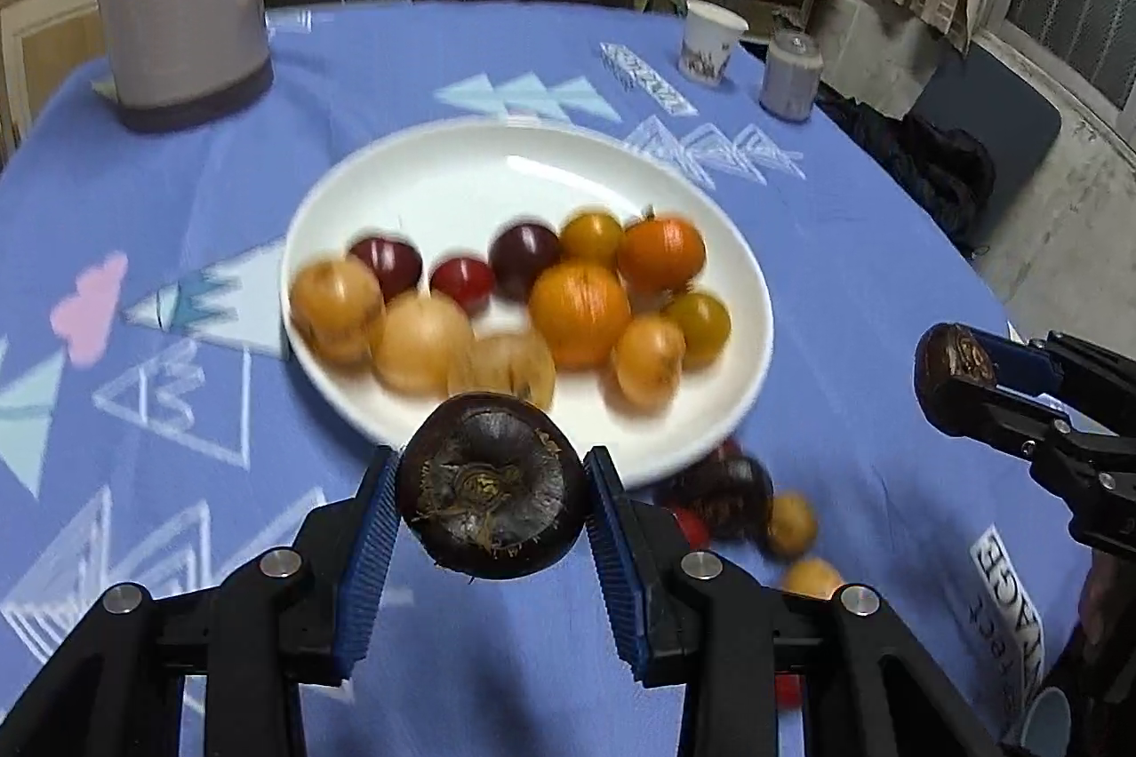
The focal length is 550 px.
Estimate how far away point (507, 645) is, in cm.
18.2
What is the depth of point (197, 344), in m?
0.257
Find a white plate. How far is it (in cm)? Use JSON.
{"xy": [492, 163], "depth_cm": 35.3}
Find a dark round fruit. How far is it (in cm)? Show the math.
Position in the image: (492, 487)
Endpoints: (432, 414), (552, 564)
Apparent span = √((552 − 432)² + (564 − 414)²) = 192 px
Real span ≈ 4.0 cm
Depth = focal length × real span / apparent span = 550 × 4.0 / 192 = 11.5 cm
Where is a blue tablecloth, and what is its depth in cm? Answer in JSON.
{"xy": [492, 74], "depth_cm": 49.1}
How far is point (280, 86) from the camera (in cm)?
45.0
